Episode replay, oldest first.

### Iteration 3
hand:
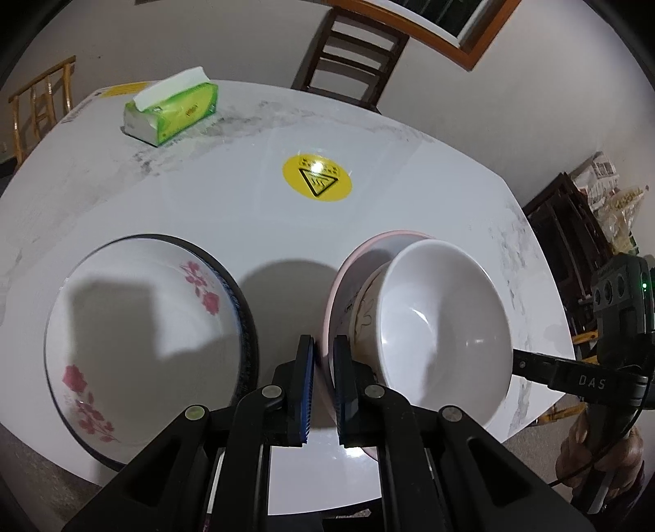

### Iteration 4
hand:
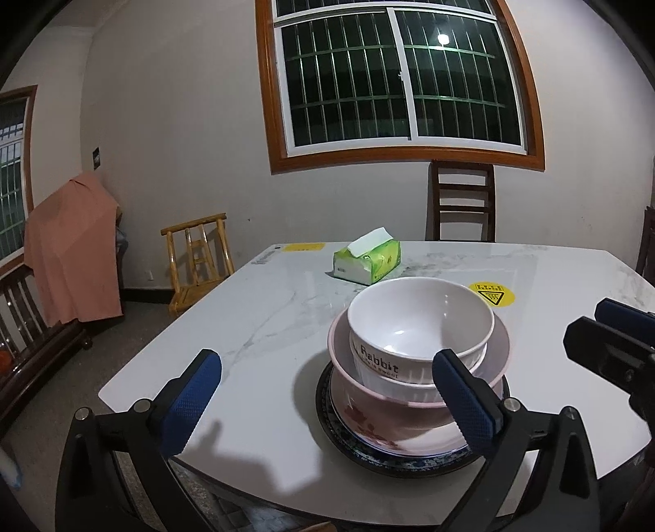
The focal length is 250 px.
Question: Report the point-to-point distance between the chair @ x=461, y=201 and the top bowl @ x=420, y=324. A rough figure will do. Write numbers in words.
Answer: One thousand one hundred forty-one millimetres

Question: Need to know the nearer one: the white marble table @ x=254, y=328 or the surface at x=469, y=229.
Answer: The white marble table @ x=254, y=328

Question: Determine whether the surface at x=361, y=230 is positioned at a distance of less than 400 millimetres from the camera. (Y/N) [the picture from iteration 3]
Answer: Y

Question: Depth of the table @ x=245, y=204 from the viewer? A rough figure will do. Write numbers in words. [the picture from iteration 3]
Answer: Two hundred sixty-five millimetres

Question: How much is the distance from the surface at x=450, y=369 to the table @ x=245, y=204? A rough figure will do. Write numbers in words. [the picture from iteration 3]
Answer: Two hundred fifty-seven millimetres

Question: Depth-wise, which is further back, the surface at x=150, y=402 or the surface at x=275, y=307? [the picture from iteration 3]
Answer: The surface at x=275, y=307

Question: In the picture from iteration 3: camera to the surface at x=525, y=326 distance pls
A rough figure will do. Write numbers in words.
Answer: Three hundred fifty millimetres

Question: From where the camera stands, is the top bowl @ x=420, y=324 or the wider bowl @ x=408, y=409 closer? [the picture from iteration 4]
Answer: The wider bowl

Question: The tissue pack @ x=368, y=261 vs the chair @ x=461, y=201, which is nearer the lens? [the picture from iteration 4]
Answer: The tissue pack

